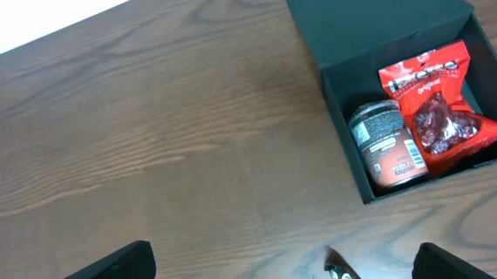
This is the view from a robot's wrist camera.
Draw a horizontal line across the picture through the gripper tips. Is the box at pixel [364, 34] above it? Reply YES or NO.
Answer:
YES.
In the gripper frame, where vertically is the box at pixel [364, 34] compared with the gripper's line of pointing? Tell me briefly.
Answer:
That's 2.1 inches up, gripper frame.
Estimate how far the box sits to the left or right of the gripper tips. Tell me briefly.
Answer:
About 4.4 inches to the right.
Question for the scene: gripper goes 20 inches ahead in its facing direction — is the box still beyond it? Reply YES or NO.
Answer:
NO
